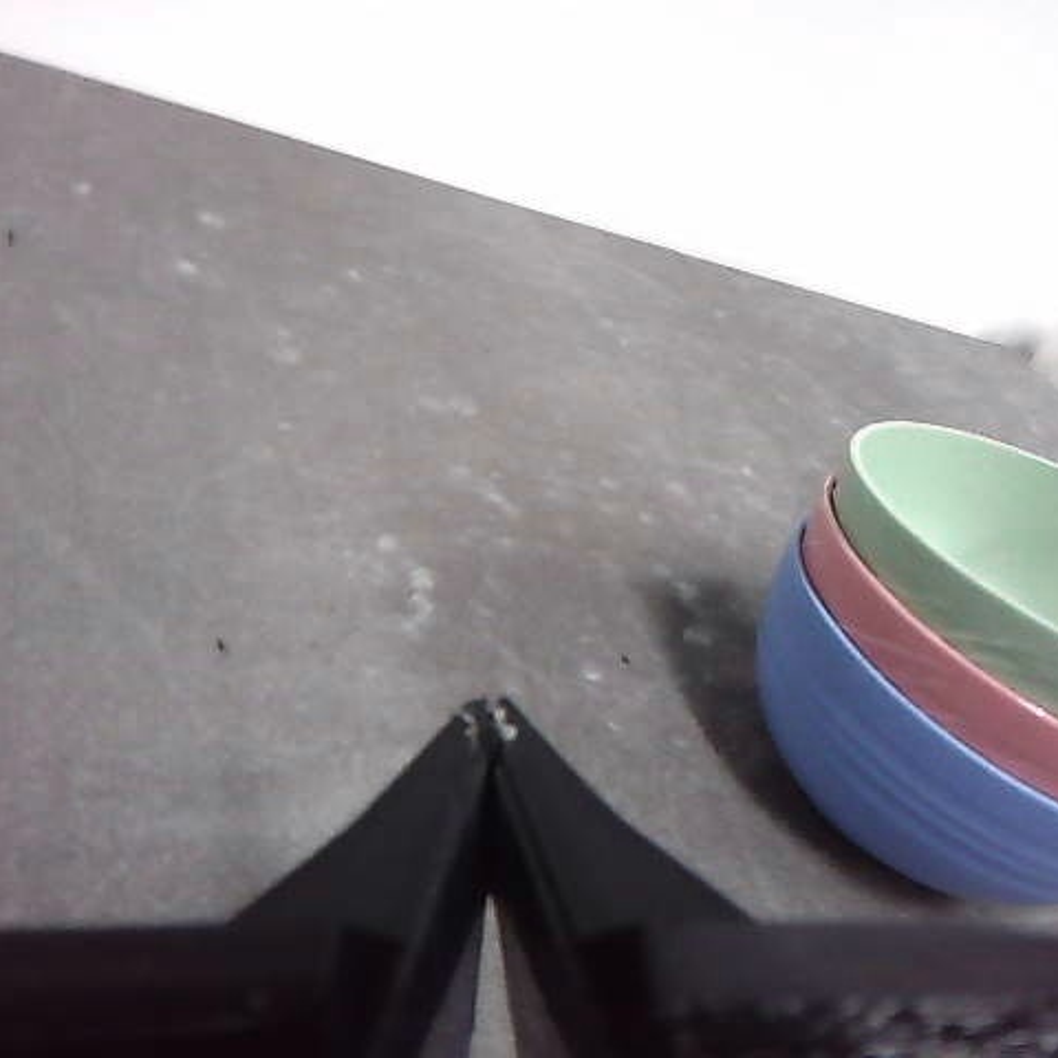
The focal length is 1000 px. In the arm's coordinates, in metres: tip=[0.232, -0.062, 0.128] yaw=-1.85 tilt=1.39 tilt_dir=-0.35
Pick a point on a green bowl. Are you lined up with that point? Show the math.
Green bowl: at (1023, 563)
Going straight down, the gripper lands: below the picture
Gap right in the picture: about 0.227 m
Gap up in the picture: about 0.222 m
Picture right, in the arm's axes = (cos(yaw), sin(yaw)) = (cos(-1.85), sin(-1.85)) = (-0.276, -0.961)
Picture up, in the arm's axes = (-sin(yaw), cos(yaw)) = (0.961, -0.276)
Move = gap right * picture right + gap up * picture up = 0.227 * (-0.276, -0.961) + 0.222 * (0.961, -0.276) = (0.151, -0.279) m
Target = tip + move = (0.232, -0.062) + (0.151, -0.279) = (0.383, -0.341) m
Length of the move = sqrt(0.151^2 + (-0.279)^2) = 0.317 m
Lined up (within 0.02 m)? 0.317 >= 0.02, so no
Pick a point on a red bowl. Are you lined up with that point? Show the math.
Red bowl: at (957, 673)
Going straight down, the gripper lands: below the picture
Gap right in the picture: about 0.138 m
Gap up in the picture: about 0.109 m
Picture right, in the arm's axes = (cos(yaw), sin(yaw)) = (cos(-1.85), sin(-1.85)) = (-0.276, -0.961)
Picture up, in the arm's axes = (-sin(yaw), cos(yaw)) = (0.961, -0.276)
Move = gap right * picture right + gap up * picture up = 0.138 * (-0.276, -0.961) + 0.109 * (0.961, -0.276) = (0.067, -0.163) m
Target = tip + move = (0.232, -0.062) + (0.067, -0.163) = (0.299, -0.225) m
Length of the move = sqrt(0.067^2 + (-0.163)^2) = 0.176 m
Lined up (within 0.02 m)? 0.176 >= 0.02, so no
